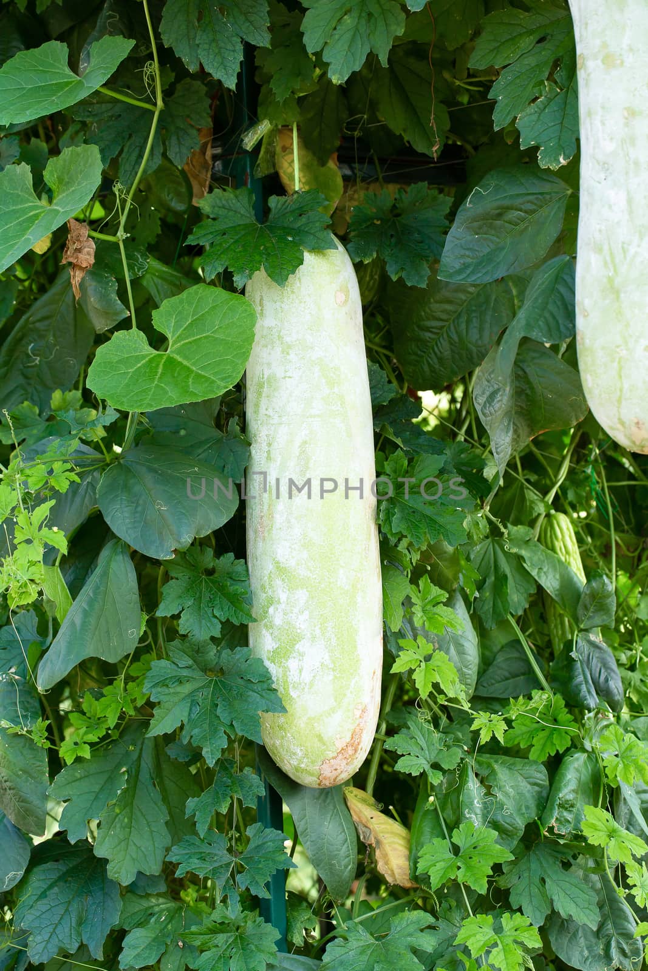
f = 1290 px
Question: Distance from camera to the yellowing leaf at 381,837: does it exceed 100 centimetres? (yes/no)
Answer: yes

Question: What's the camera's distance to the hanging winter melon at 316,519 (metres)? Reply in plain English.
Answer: The hanging winter melon at 316,519 sits 1.298 metres from the camera.

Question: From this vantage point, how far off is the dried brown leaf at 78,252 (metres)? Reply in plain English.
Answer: The dried brown leaf at 78,252 is at a depth of 1.403 metres.

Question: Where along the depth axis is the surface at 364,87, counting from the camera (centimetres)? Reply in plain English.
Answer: From the lens, the surface at 364,87 is about 149.4 centimetres away.

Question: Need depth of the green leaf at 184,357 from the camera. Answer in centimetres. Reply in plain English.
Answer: The distance between the lens and the green leaf at 184,357 is 123.9 centimetres.

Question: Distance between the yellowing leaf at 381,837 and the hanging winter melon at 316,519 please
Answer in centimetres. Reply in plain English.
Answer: The actual distance between the yellowing leaf at 381,837 and the hanging winter melon at 316,519 is close to 39.0 centimetres.

